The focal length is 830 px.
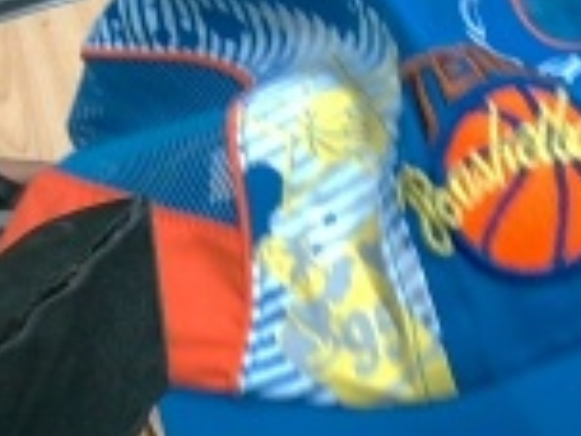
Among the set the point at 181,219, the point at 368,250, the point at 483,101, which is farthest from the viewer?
the point at 181,219

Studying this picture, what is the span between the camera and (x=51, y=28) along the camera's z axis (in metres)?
0.527

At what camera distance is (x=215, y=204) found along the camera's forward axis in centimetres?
17.4

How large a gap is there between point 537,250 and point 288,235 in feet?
0.164

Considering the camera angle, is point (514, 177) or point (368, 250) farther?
point (368, 250)

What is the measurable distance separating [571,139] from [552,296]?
0.027 metres

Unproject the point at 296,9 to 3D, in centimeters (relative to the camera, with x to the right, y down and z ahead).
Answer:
(0.2, -4.3, 17.4)

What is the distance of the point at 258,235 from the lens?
0.167 m

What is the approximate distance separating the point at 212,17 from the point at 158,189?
0.041 metres

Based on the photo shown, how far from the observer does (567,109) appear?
0.451 ft

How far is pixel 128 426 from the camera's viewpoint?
9.1 centimetres

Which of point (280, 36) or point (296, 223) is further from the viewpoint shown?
point (280, 36)

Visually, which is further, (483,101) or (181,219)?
(181,219)

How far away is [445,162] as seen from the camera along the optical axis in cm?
13.6

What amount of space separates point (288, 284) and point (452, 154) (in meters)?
0.045

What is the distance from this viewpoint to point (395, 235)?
14.8 centimetres

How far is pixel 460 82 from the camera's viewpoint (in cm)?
13.4

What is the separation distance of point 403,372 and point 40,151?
1.215 ft

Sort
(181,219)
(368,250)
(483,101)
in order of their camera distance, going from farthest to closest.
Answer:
(181,219) > (368,250) > (483,101)

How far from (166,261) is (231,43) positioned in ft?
0.173

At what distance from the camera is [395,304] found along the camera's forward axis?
0.149m

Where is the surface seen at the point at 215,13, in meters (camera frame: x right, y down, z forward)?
(-0.016, -0.046, 0.192)

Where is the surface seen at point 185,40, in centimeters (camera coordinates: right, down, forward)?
(-2.4, -4.2, 20.5)
